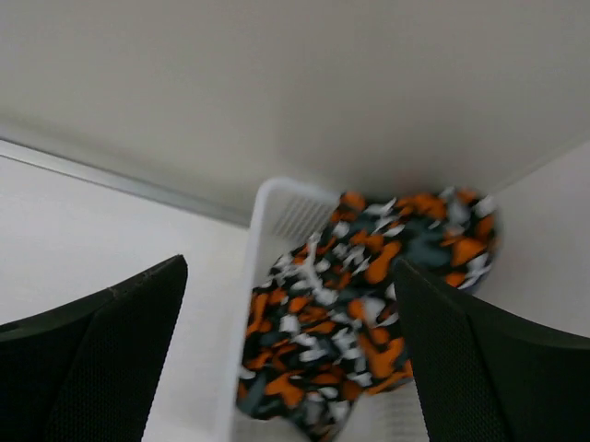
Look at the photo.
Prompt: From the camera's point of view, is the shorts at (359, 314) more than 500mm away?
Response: no

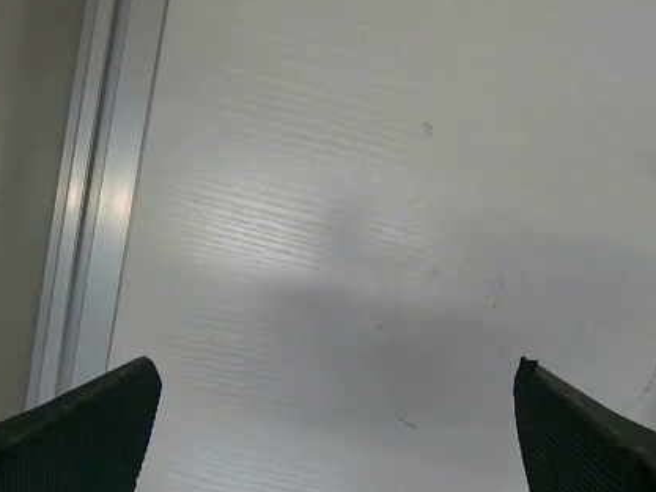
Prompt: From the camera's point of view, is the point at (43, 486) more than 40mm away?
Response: yes

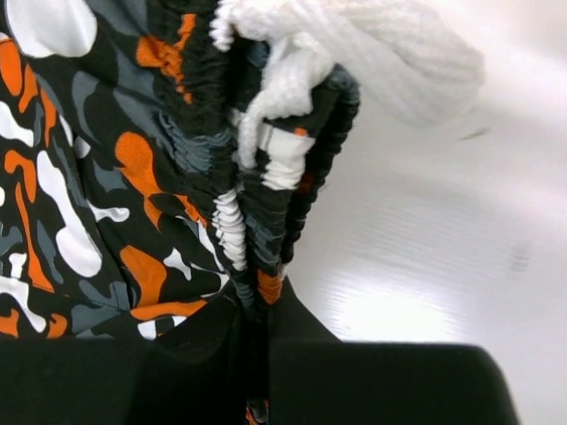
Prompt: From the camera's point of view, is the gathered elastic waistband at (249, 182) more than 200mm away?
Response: no

